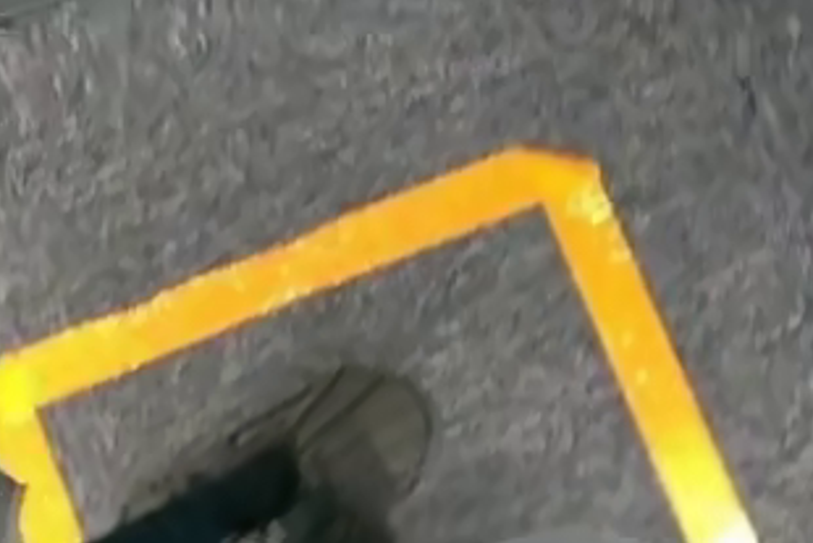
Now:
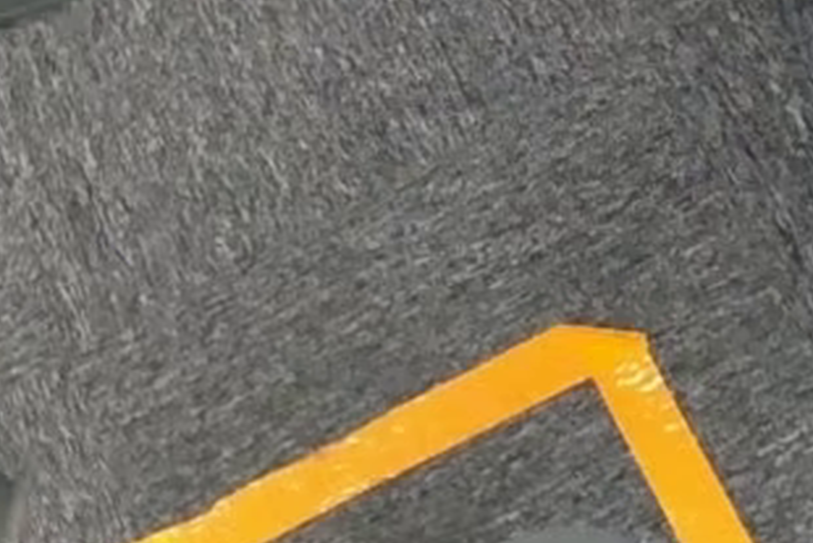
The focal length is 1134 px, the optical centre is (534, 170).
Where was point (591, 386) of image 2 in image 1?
[541, 211]
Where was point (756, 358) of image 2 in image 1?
[703, 196]
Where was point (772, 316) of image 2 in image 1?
[722, 158]
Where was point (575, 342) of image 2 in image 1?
[529, 166]
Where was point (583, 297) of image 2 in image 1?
[541, 124]
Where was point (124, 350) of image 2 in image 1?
[66, 136]
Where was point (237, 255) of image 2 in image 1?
[190, 51]
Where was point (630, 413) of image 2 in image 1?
[577, 239]
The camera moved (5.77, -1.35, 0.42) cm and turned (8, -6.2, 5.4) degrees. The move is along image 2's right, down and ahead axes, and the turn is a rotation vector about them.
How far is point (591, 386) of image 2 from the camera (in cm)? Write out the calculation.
Match in image 1: (541, 211)
Lens distortion: small
Without the rotation = (541, 211) rotated by (-8, 6.2, -5.4) degrees = (677, 365)
Parallax in x = 677 - 591 = 86 px
Pixels from centre = 677 - 534 = 143 px
Depth = (focal length * move right - pixels from centre * move ahead) / parallax = (1134 * 5.77 - 143 * 0.42) / 86 = (6543.18 - 60.06) / 86 = 6483.12 / 86 = 75.4 cm
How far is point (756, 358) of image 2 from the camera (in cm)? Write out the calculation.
Match in image 1: (703, 196)
Lens distortion: small
Without the rotation = (703, 196) rotated by (-8, 6.2, -5.4) degrees = (843, 336)
Parallax in x = 843 - 756 = 87 px
Pixels from centre = 843 - 534 = 309 px
Depth = (focal length * move right - pixels from centre * move ahead) / parallax = (1134 * 5.77 - 309 * 0.42) / 87 = (6543.18 - 129.78) / 87 = 6413.4 / 87 = 73.7 cm
